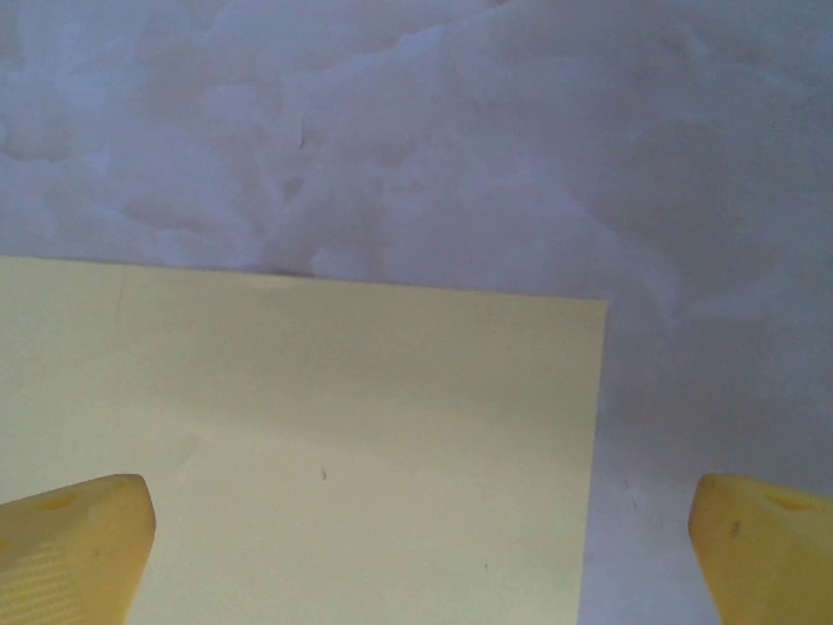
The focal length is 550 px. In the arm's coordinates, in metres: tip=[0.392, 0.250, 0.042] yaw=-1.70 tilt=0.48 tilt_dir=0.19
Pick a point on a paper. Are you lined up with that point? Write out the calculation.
Paper: at (358, 453)
Spot straight below the gripper: (443, 453)
Gap right in the image ≈ -0.019 m
Gap up in the image ≈ -0.001 m
Image right, in the arm's axes = (cos(yaw), sin(yaw)) = (cos(-1.70), sin(-1.70)) = (-0.129, -0.992)
Image up, in the arm's axes = (-sin(yaw), cos(yaw)) = (0.992, -0.129)
Move = gap right × image right + gap up × image up = -0.019 × (-0.129, -0.992) + (-0.001) × (0.992, -0.129) = (0.001, 0.019) m
Goal = tip + move = (0.392, 0.250) + (0.001, 0.019) = (0.393, 0.269) m
Length of the move = √(0.001² + 0.019²) = 0.019 m
Lined up (within 0.02 m)? 0.019 < 0.02, so yes
